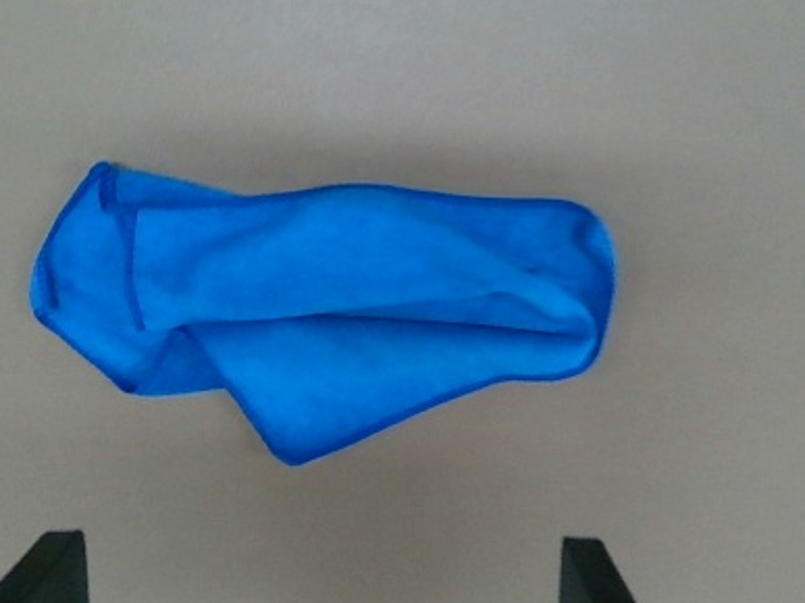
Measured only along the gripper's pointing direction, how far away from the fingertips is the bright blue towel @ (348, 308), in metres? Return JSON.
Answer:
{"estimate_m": 0.299}
